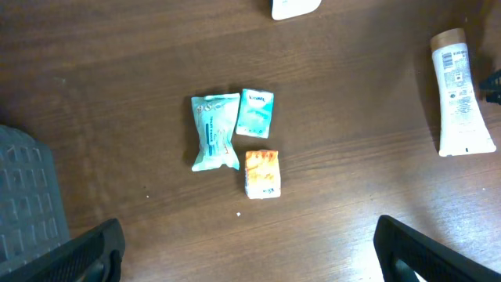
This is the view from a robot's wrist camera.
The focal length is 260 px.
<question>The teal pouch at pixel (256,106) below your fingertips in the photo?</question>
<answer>No</answer>
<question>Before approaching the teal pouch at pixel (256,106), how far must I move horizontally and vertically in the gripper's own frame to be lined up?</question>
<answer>Right by 7 mm; down by 59 mm</answer>
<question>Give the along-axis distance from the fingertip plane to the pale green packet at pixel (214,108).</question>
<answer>About 307 mm</answer>
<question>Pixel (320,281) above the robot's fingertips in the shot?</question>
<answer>No</answer>
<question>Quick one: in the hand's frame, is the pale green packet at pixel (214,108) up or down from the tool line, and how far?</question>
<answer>Down by 56 mm</answer>
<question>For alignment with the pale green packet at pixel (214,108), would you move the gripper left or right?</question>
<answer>Left</answer>
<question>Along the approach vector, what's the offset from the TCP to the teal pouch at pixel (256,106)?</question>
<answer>About 323 mm</answer>
